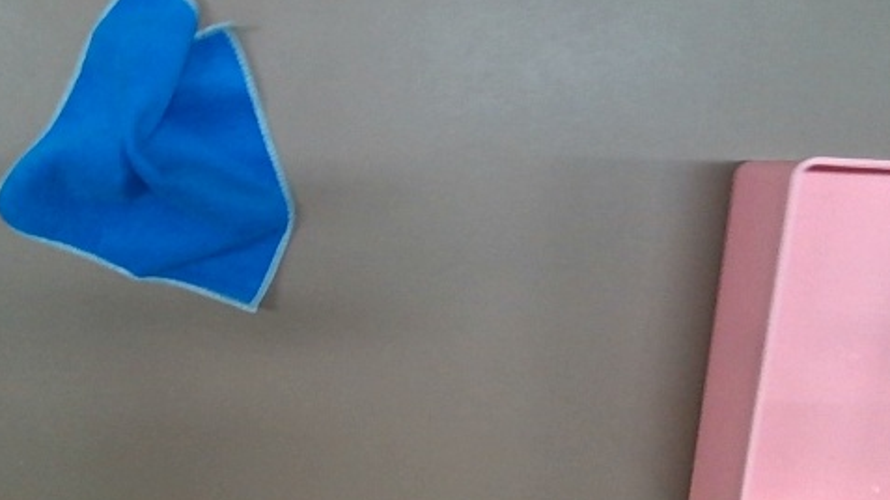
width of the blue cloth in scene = 196 mm.
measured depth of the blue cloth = 527 mm.
